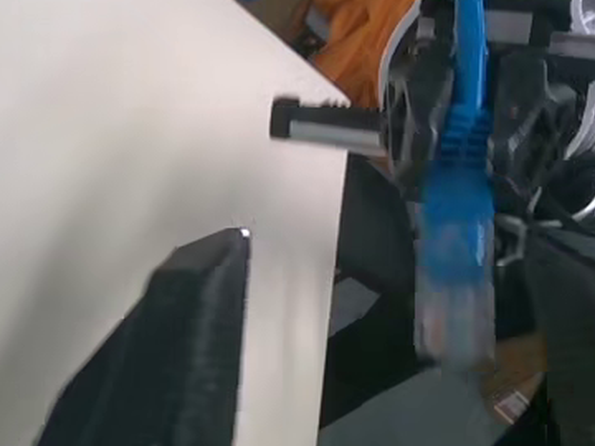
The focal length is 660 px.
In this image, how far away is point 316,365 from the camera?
0.335 m

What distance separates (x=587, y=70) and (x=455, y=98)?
7.9 centimetres

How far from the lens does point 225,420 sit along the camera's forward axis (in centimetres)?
8.1

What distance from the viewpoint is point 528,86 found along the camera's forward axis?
5.04 inches

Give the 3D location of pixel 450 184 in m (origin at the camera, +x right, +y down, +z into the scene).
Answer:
(0.027, -0.007, 0.112)

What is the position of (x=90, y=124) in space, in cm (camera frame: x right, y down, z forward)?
(-10.4, -5.0, 33.2)

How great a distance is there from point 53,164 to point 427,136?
0.741 feet

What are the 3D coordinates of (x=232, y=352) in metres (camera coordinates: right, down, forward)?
(-0.008, 0.017, 0.088)

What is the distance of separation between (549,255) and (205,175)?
0.298 m

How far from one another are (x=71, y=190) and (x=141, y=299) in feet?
0.750

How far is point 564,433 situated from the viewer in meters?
0.087

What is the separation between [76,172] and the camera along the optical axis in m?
0.304

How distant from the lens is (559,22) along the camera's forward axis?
0.178 meters

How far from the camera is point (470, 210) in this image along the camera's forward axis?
4.29 inches

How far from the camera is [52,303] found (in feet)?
0.818

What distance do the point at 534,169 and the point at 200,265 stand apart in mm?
76

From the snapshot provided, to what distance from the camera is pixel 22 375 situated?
22.3 centimetres
